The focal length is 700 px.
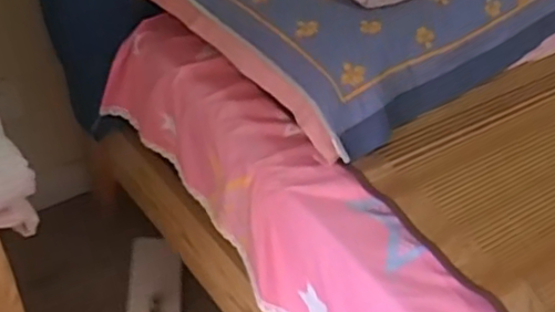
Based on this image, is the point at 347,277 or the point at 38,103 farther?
the point at 38,103

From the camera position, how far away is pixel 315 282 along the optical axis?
0.839 metres

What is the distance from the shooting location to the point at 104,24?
1.101 meters

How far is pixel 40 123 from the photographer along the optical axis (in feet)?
4.380

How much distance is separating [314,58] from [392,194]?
0.665 feet

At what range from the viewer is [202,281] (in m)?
1.153

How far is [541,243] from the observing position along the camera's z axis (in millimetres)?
769

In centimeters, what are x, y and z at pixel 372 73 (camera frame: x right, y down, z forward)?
(12.1, -10.4, 87.8)

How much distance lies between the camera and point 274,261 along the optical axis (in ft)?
2.917

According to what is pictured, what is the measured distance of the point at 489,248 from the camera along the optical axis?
2.519 ft

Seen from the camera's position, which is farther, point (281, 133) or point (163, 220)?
point (163, 220)

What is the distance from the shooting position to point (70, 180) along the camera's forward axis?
1373 mm

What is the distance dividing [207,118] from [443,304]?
40.8cm

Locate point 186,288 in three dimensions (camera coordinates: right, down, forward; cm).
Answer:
(-17.5, 25.7, 135.0)

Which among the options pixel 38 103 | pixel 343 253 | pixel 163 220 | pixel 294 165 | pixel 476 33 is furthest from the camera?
pixel 38 103

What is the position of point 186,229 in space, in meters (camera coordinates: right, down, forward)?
(-0.147, 0.120, 1.138)

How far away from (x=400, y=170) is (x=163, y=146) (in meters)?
0.420

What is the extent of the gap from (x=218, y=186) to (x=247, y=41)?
20.6cm

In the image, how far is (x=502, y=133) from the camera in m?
0.906

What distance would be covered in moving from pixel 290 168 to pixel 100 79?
0.431 m

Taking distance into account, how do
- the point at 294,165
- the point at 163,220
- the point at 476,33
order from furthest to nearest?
the point at 163,220 → the point at 476,33 → the point at 294,165

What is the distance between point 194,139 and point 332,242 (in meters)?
0.307

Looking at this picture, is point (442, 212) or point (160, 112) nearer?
point (442, 212)
